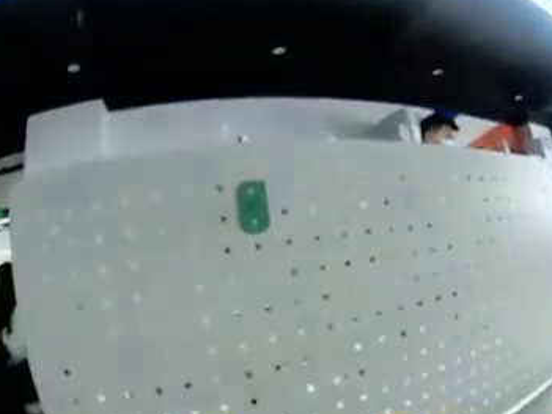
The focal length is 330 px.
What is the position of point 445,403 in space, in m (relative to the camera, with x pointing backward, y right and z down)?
(-0.290, 0.190, 0.213)

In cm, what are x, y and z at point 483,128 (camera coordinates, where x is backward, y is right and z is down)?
(-365.2, 261.7, -113.4)

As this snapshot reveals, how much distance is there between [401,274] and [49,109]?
3.108 m

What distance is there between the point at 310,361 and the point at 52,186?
0.269 metres

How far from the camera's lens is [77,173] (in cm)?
24.5

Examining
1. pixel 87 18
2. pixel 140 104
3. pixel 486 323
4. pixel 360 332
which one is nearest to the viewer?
pixel 360 332

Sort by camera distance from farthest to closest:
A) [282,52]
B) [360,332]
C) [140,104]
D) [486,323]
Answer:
[140,104] > [282,52] > [486,323] > [360,332]

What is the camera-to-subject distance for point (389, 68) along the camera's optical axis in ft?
9.058

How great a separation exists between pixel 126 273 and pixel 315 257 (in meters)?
0.157

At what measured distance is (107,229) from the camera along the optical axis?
0.244 meters

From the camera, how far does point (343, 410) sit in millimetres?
261

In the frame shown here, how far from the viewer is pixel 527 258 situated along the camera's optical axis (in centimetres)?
36.0

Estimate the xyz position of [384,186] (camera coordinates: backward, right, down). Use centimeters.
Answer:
(-31.3, 10.4, -2.2)

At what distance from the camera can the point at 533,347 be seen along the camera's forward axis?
34.2cm

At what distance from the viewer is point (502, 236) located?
1.149ft

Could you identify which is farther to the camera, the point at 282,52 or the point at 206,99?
the point at 206,99

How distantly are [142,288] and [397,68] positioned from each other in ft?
10.171

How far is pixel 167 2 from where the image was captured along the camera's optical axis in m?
1.829

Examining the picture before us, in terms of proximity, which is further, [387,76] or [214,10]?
[387,76]

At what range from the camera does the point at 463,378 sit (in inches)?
11.83

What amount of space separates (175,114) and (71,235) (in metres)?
2.787

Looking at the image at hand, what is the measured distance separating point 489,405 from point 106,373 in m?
0.440
